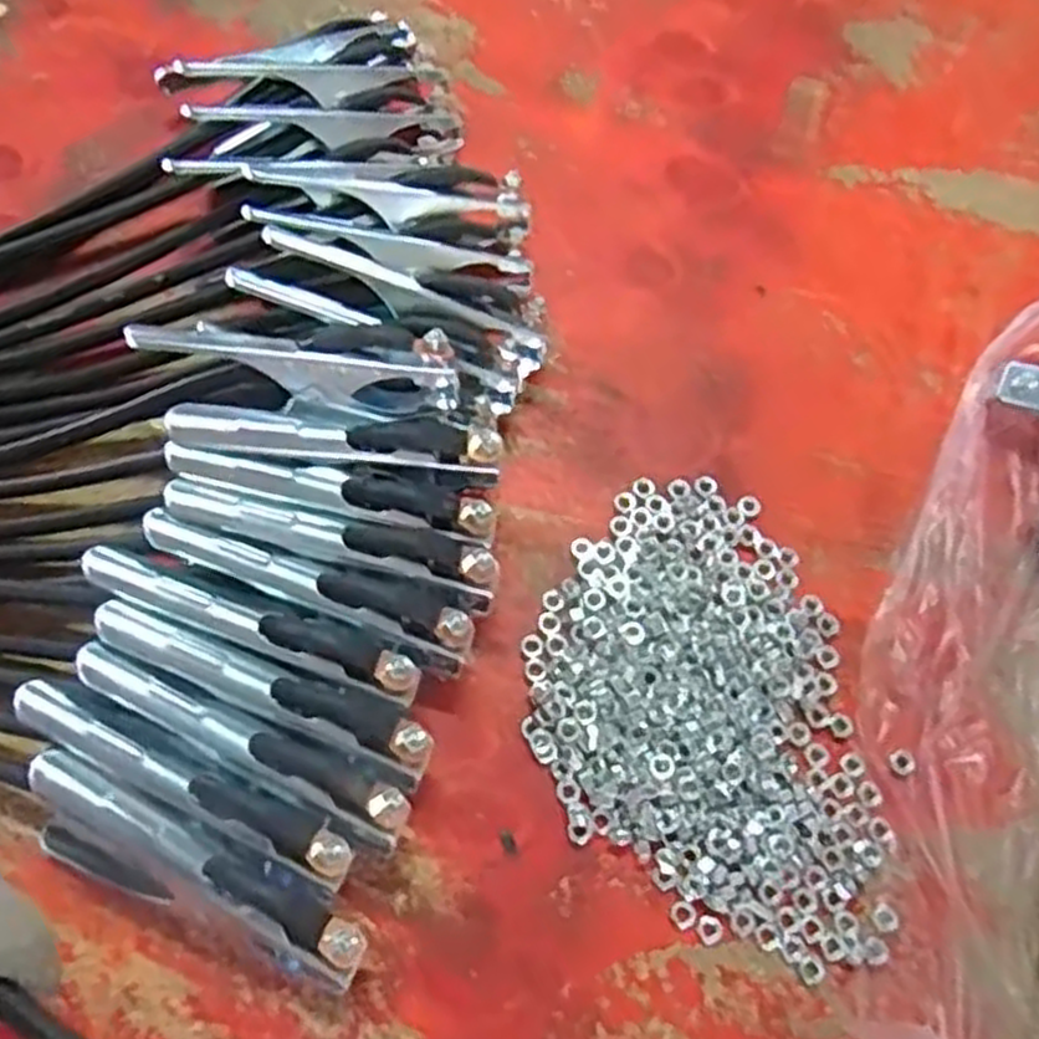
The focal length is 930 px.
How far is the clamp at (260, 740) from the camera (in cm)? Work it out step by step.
Edges: (79, 650), (405, 825)
Actual span ≈ 14.7 cm
Span in pixels = √((405 - 79)² + (825 - 650)²) = 370 px
Distance = focal length × actual span / span in pixels = 930 × 14.7 / 370 = 36.9 cm
